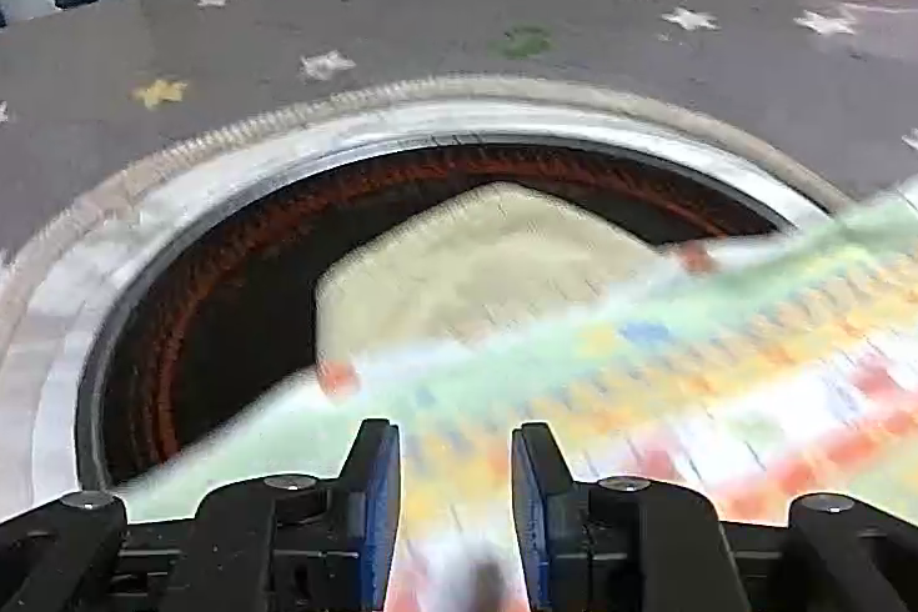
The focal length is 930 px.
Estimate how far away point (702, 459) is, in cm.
20.6
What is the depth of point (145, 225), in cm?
32.0
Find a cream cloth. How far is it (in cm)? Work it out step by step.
Pixel: (483, 265)
Edge pixels: (316, 312), (609, 222)
Size in the image = √((609 - 316)² + (312 - 222)²) = 307 px
Physical size ≈ 10.2 cm
Depth = focal length · physical size / size in the image = 930 · 10.2 / 307 = 30.9 cm
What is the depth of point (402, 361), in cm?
23.6
